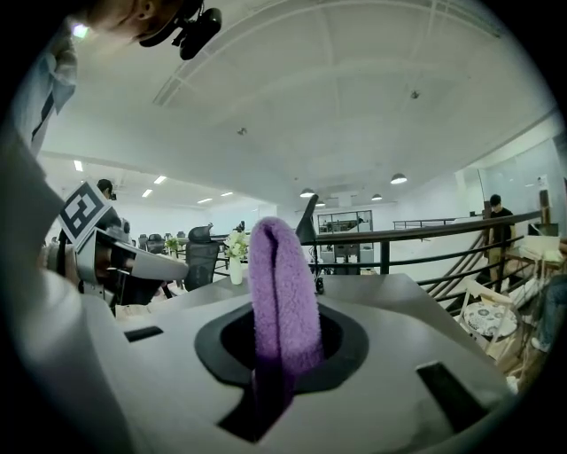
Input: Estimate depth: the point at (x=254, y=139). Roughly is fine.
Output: 288 centimetres.
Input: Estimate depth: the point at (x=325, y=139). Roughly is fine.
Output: 311 centimetres.
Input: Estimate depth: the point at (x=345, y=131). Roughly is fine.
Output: 281 centimetres.
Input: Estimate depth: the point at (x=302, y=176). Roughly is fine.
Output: 476 centimetres.
